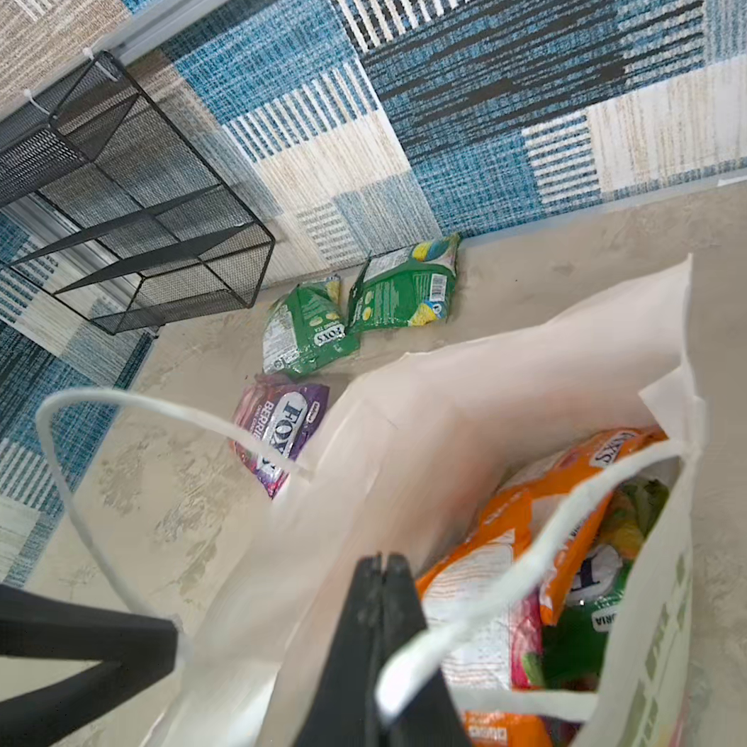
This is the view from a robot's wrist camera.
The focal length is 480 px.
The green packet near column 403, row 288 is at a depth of 0.60 m.
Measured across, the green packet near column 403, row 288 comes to 0.15 m.
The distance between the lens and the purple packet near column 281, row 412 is 0.55 m.
